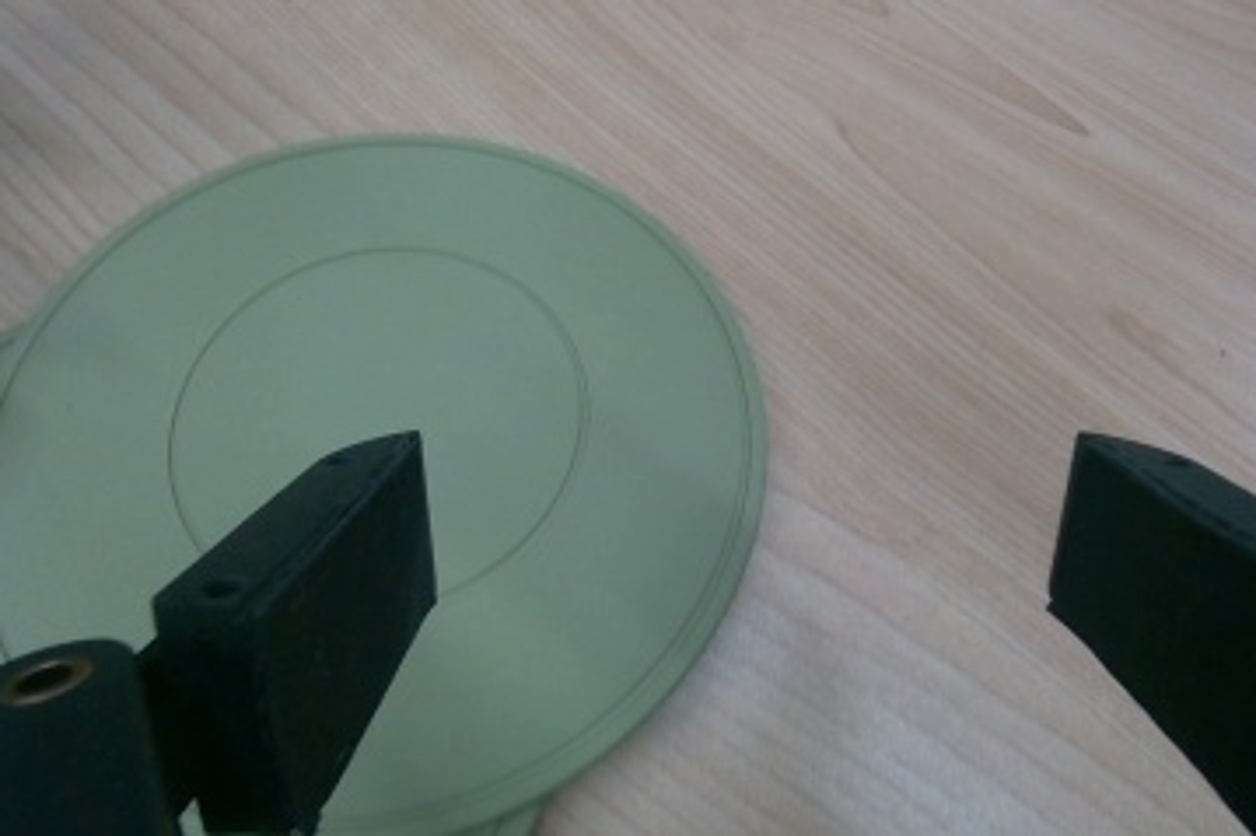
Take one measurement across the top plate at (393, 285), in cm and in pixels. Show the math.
Actual size ~ 15.8 cm
Opposite edges: (63, 288), (703, 642)
Apparent size = sqrt((703 - 63)**2 + (642 - 288)**2) = 731 px
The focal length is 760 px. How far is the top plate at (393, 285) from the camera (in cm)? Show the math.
Distance from the camera = focal length * actual size / apparent size = 760 * 15.8 / 731 = 16.4 cm
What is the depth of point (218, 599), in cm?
6.1
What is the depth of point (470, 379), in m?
0.163
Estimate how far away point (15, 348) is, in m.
0.158
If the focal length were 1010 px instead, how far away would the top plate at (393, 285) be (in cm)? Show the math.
Distance from the camera = focal length * actual size / apparent size = 1010 * 15.8 / 731 = 21.8 cm
